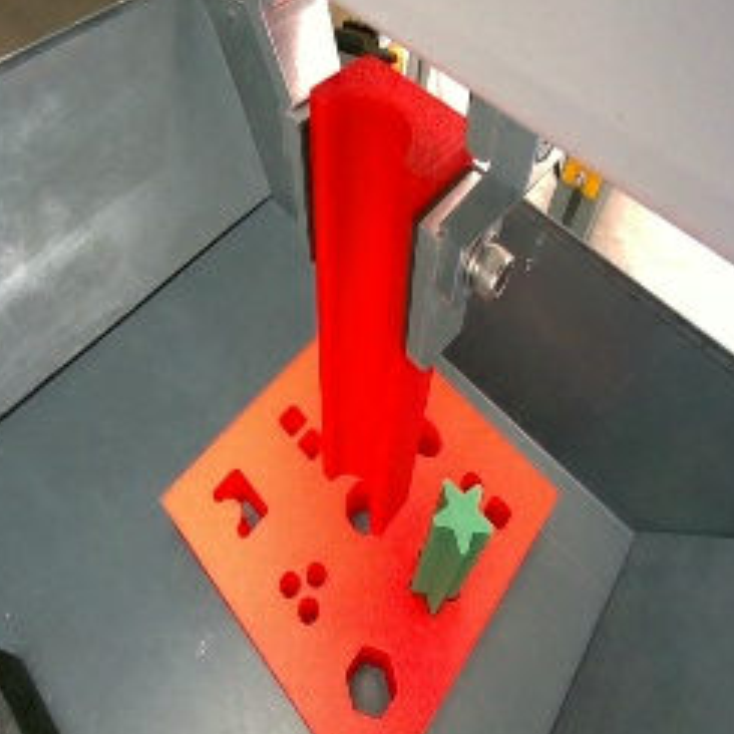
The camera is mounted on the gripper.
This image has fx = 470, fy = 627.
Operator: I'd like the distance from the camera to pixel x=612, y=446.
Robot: It's 42 centimeters away.
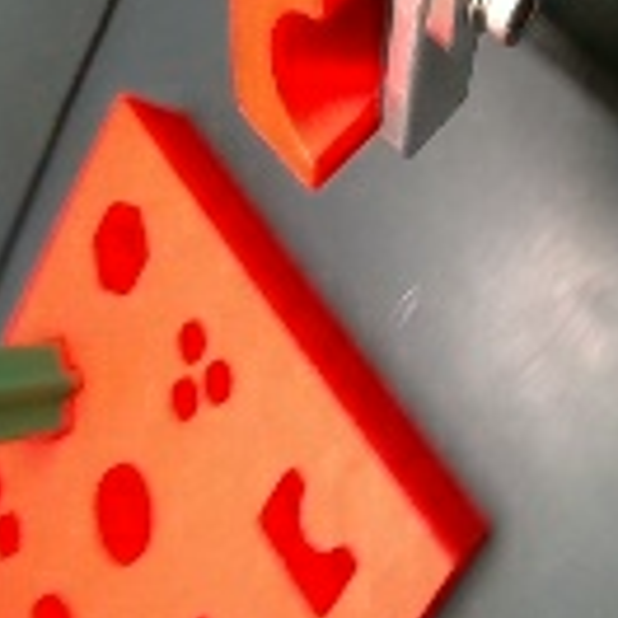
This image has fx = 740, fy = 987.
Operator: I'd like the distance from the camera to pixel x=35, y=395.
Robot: It's 36 centimeters away.
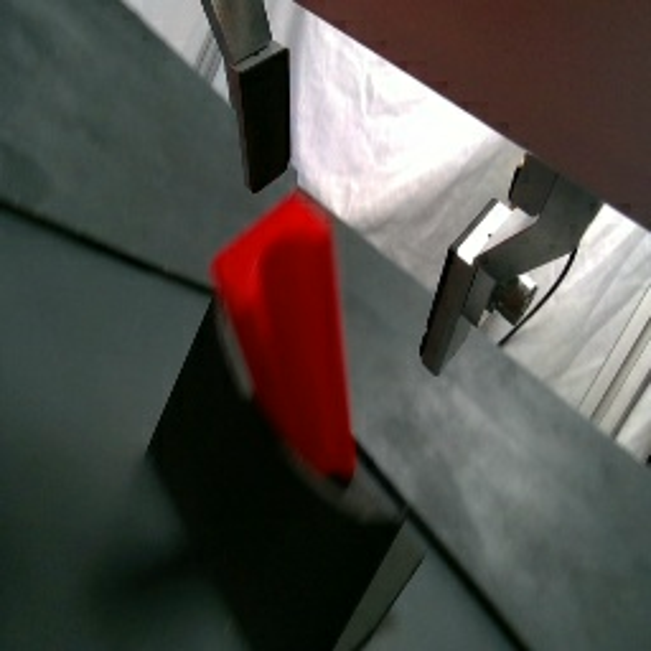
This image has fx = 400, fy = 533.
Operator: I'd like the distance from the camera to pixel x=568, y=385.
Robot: It's 51 centimeters away.
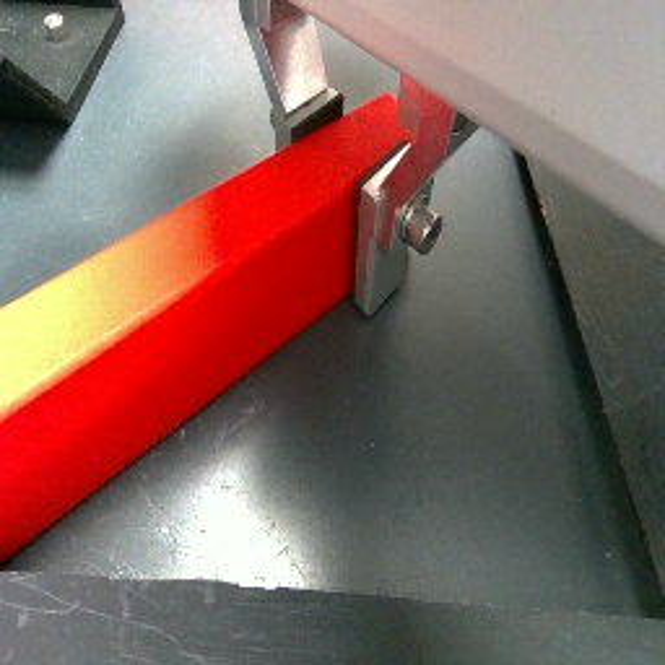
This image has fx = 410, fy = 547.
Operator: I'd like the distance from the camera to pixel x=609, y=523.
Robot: It's 11 centimeters away.
